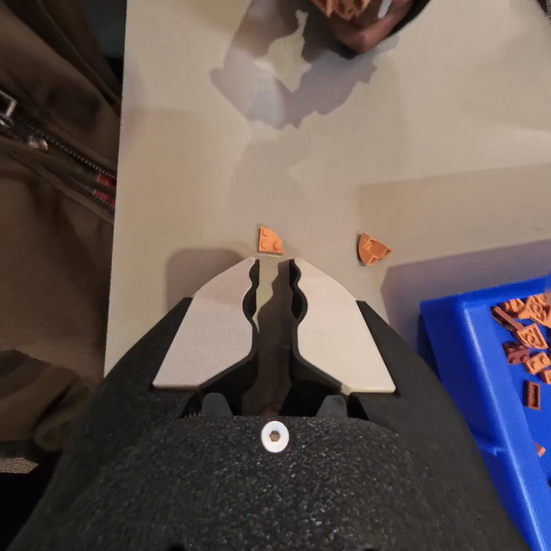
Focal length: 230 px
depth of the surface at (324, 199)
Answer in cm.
Close to 16.2 centimetres.
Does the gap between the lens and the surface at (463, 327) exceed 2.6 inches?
yes
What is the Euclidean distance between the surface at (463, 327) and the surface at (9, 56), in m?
Roughly 0.254 metres.
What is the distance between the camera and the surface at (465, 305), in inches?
I'd estimate 4.0 inches.
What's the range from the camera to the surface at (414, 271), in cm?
Somewhere near 16.0 centimetres.
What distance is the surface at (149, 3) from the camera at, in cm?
17.5 centimetres, roughly.
